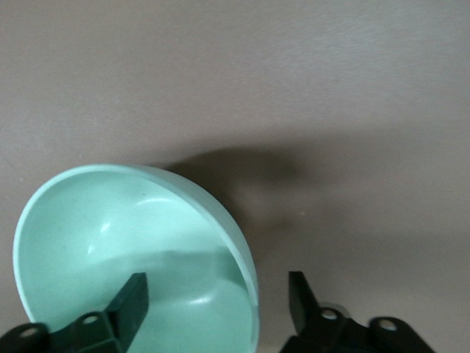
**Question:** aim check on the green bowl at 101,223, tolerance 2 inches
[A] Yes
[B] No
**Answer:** [B] No

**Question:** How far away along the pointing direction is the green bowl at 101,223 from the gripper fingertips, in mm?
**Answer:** 22 millimetres

